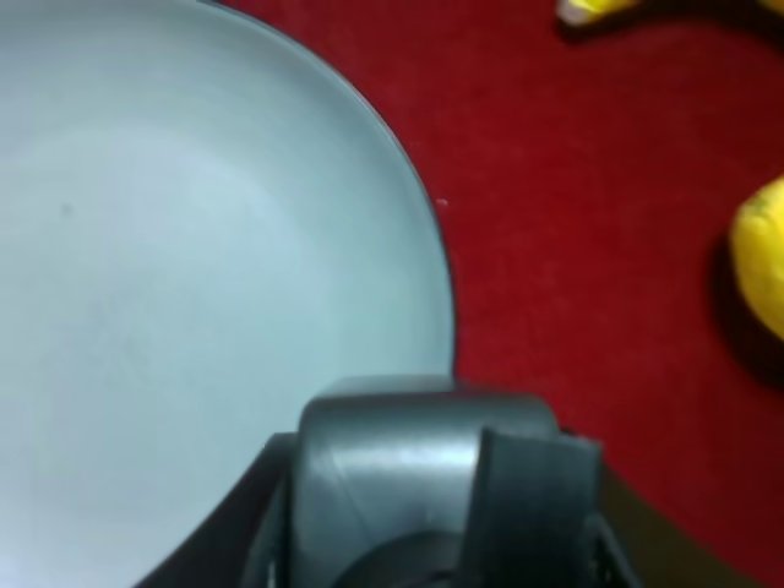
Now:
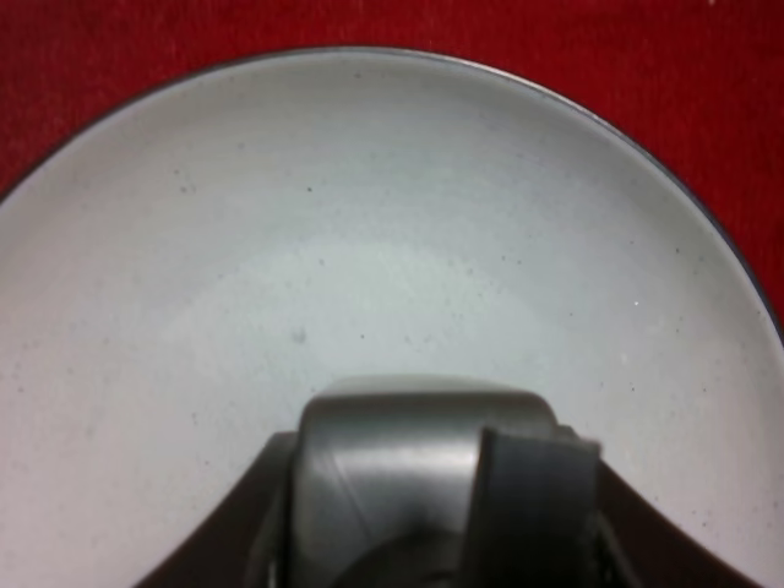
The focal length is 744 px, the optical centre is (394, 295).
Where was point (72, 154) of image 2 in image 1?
out of view
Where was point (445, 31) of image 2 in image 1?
out of view
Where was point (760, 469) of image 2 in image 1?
[407, 269]
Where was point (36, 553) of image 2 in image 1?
out of view
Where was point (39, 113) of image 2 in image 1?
out of view
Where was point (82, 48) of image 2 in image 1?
out of view
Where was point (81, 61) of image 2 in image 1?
out of view
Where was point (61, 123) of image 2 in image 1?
out of view
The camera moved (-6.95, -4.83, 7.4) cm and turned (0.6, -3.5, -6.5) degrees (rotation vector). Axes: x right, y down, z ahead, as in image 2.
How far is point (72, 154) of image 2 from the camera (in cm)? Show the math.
In image 1: out of view, so can't triangulate
Depth by eye ≈ 17.1 cm
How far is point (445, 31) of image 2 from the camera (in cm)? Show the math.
In image 1: out of view, so can't triangulate
Depth by eye ≈ 20.2 cm
